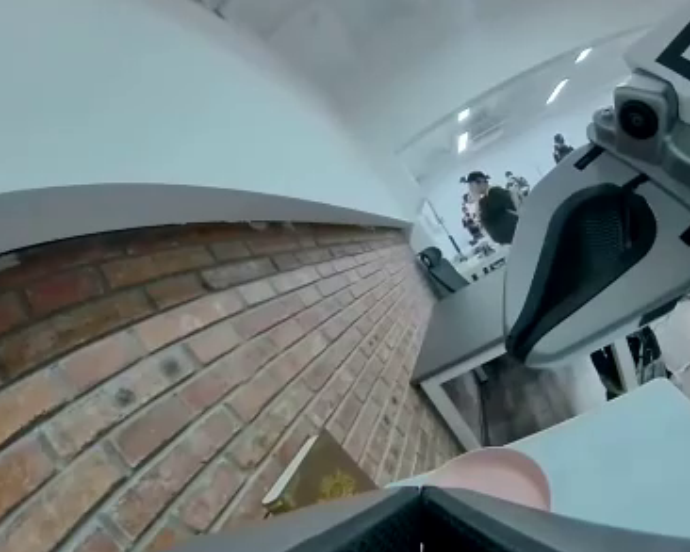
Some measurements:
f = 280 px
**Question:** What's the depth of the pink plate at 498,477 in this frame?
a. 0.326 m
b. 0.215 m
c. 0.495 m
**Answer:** a

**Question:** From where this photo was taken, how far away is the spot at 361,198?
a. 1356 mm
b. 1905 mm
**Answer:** a

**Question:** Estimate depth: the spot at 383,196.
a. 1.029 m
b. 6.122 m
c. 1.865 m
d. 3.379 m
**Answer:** c

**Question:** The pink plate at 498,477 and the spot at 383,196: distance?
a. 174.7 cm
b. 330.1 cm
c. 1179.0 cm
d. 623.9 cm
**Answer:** a

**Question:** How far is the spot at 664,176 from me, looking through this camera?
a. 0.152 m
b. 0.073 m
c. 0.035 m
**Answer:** b

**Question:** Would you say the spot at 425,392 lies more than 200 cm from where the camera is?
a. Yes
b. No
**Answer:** b

